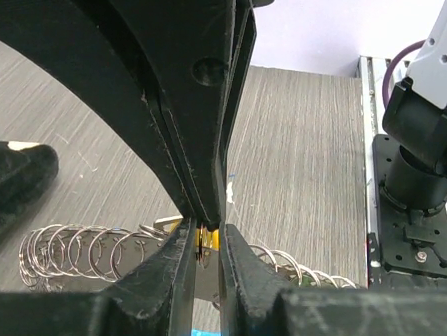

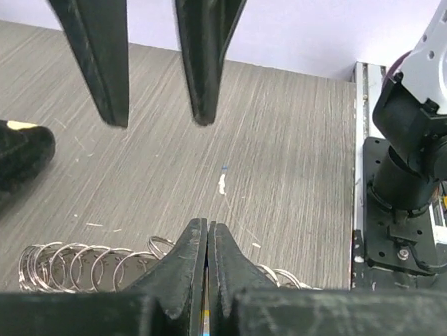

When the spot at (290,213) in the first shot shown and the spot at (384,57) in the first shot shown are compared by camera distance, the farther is the spot at (384,57) in the first shot shown.
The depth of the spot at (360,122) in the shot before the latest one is 546 mm.
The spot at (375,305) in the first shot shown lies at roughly 34 mm from the camera.
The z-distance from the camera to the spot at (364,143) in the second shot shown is 520 mm.
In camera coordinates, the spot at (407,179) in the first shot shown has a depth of 400 mm.
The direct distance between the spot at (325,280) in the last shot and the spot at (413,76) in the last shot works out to 202 mm.
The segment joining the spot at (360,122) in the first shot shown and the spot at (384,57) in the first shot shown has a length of 193 mm.
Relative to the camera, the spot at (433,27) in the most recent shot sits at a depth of 321 mm.
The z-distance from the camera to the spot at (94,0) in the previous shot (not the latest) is 71 mm.
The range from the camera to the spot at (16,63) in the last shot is 621 mm.
